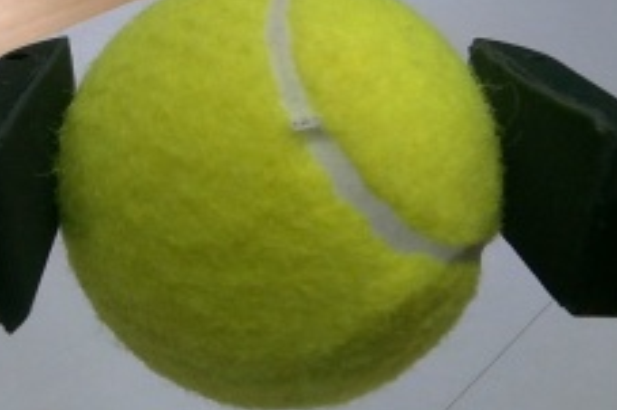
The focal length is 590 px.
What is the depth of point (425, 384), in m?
0.260
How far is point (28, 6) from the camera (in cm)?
42.3
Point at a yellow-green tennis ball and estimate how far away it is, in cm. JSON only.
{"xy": [281, 177], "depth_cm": 7.2}
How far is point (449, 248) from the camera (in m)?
0.078
